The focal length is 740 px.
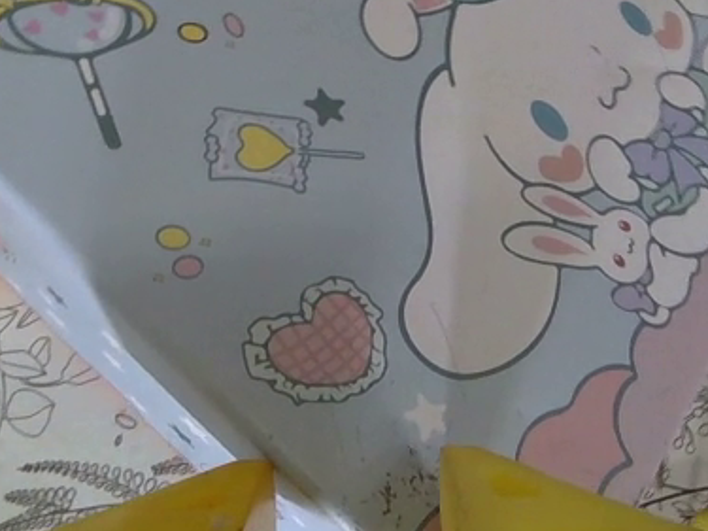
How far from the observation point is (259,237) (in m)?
0.098

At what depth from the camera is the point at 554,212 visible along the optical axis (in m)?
0.116

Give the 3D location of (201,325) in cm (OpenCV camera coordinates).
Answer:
(-1.9, 0.7, 9.3)

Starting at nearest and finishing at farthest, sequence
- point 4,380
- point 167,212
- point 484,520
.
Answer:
point 484,520 < point 167,212 < point 4,380

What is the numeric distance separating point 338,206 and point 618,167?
0.051 m

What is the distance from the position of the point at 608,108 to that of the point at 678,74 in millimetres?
20

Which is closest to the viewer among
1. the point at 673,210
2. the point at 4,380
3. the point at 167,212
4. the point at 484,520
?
the point at 484,520

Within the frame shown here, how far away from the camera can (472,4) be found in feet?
0.399

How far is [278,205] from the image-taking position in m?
0.100

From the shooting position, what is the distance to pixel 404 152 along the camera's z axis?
11.0 centimetres

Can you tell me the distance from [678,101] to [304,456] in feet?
0.305

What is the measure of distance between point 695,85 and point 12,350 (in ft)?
0.473

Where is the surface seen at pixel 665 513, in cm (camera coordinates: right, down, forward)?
(8.2, 6.5, 19.8)

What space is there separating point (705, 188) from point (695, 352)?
0.098 ft

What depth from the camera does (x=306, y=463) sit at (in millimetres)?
93

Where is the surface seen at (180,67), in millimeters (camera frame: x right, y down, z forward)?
(-24, -28, 101)

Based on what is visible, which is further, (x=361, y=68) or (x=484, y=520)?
(x=361, y=68)

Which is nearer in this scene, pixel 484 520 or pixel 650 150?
pixel 484 520

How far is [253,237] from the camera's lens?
3.86 inches

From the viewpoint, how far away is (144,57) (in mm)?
99

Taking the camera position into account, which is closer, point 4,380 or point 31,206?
point 31,206

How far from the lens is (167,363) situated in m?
0.091

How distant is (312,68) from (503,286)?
0.141ft
